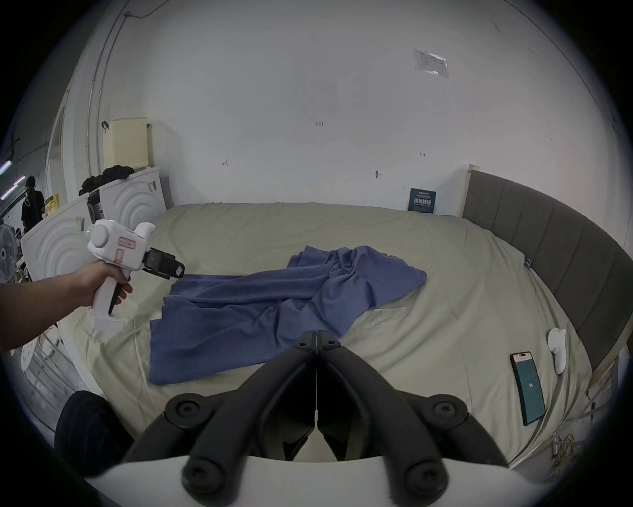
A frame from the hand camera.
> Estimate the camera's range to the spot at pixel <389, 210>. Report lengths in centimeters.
It's roughly 95.2 centimeters from the lens.
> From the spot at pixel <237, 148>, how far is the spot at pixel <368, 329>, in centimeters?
About 124.8 centimeters apart.
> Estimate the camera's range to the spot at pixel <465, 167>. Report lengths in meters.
It's roughly 0.859 meters from the lens.
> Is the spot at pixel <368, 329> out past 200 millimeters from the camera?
Yes
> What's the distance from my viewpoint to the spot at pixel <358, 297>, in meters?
The spot at pixel <358, 297> sits about 0.332 meters away.
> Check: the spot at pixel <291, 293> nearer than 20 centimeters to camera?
No
